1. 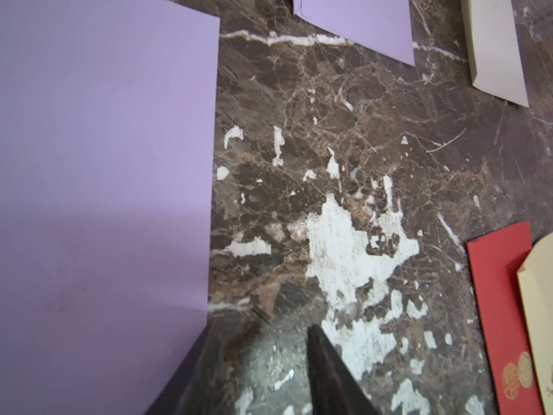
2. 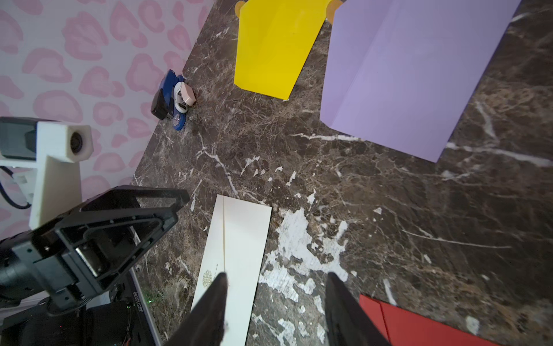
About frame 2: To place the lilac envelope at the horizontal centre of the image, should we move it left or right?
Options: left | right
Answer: left
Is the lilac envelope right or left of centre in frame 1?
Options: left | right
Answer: left
